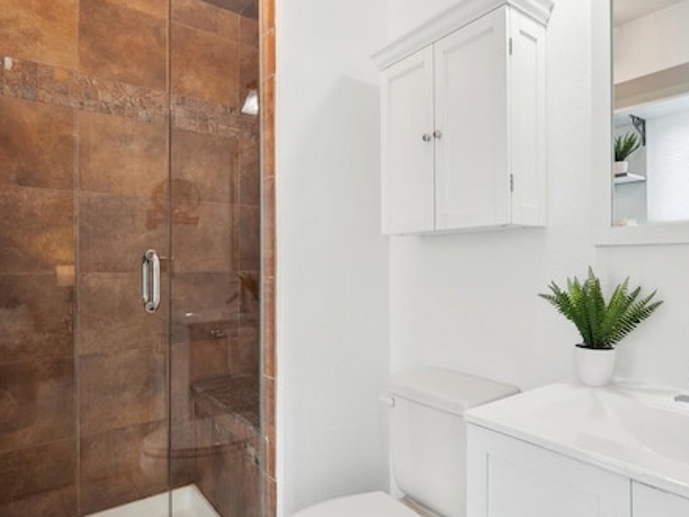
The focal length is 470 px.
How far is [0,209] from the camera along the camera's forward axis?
6.15 ft

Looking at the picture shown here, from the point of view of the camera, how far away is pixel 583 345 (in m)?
1.11

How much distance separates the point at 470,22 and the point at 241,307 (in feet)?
3.94

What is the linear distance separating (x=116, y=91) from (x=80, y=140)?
254 millimetres

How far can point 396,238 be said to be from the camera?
182 centimetres

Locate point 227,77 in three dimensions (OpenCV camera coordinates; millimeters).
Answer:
(-439, -693, 1850)

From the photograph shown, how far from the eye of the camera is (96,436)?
6.67 ft

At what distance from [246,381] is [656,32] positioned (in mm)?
1631

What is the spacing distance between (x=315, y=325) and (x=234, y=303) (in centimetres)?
33

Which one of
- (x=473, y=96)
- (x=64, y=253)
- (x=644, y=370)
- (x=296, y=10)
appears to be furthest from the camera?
(x=64, y=253)

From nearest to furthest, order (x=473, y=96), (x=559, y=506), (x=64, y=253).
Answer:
(x=559, y=506)
(x=473, y=96)
(x=64, y=253)

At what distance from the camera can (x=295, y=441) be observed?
5.25 ft

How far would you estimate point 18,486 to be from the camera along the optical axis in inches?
75.5

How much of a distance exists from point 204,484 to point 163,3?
193cm

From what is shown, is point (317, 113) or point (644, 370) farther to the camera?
point (317, 113)

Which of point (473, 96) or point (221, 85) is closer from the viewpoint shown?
point (473, 96)

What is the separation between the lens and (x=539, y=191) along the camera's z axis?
4.09 ft

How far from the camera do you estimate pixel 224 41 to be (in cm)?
185

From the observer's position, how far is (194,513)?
5.93 feet

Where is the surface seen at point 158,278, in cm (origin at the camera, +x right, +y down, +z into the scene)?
(-69, 8, 185)

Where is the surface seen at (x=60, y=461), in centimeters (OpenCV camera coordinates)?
(-113, 82, 199)

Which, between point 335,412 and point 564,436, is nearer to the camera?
point 564,436

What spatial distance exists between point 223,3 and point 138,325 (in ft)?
4.30
